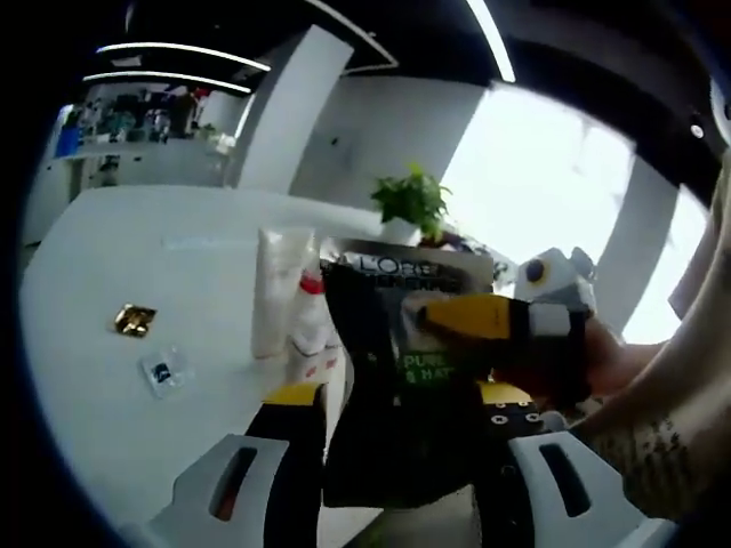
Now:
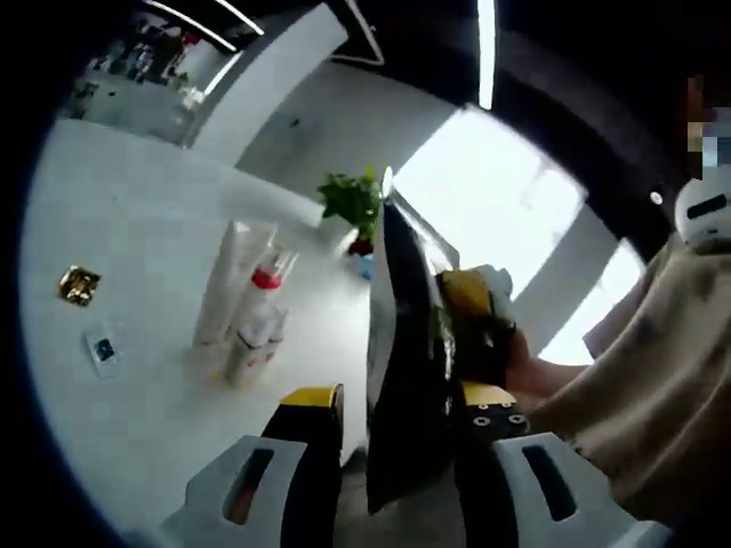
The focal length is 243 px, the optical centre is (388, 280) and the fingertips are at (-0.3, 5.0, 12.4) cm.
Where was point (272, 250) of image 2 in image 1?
[315, 254]
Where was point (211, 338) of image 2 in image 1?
[266, 352]
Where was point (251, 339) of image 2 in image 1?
[306, 347]
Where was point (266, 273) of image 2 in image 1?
[313, 278]
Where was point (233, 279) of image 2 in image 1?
[275, 290]
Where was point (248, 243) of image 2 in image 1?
[282, 251]
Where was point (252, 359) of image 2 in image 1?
[311, 367]
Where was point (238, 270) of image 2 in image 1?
[279, 279]
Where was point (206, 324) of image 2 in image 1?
[256, 339]
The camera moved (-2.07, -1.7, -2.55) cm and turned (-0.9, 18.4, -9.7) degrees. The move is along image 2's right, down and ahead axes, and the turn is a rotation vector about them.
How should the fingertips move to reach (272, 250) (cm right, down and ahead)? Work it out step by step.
In image 1: (315, 254)
Lens distortion: too large to triangulate
Depth ≈ 22.8 cm
Right of the camera ≈ -12.0 cm
Down from the camera ≈ -3.1 cm
Offset = (right, down, depth) - fingertips = (-12.0, -3.1, 22.8) - (-0.3, 5.0, 12.4) = (-11.7, -8.1, 10.4) cm
Between the fingers? no
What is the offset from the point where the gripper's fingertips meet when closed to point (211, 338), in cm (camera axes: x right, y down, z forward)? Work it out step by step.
In image 1: (266, 352)
Lens distortion: too large to triangulate
Depth ≈ 20.8 cm
Right of the camera ≈ -19.4 cm
Down from the camera ≈ 6.3 cm
Offset = (right, down, depth) - fingertips = (-19.4, 6.3, 20.8) - (-0.3, 5.0, 12.4) = (-19.1, 1.3, 8.4) cm
Between the fingers? no
